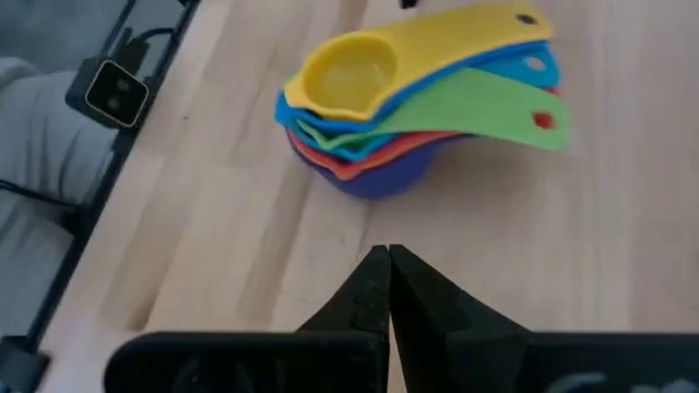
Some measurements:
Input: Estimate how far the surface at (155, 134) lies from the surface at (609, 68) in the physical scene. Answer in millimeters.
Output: About 338 millimeters apart.
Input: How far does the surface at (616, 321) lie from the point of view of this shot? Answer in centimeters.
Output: Roughly 16.8 centimeters from the viewpoint.
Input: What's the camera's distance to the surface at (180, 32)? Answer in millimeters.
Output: Somewhere near 344 millimeters.
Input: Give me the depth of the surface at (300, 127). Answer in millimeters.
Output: About 180 millimeters.
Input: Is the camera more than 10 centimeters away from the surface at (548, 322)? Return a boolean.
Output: true
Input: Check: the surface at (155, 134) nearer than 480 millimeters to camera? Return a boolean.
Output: true
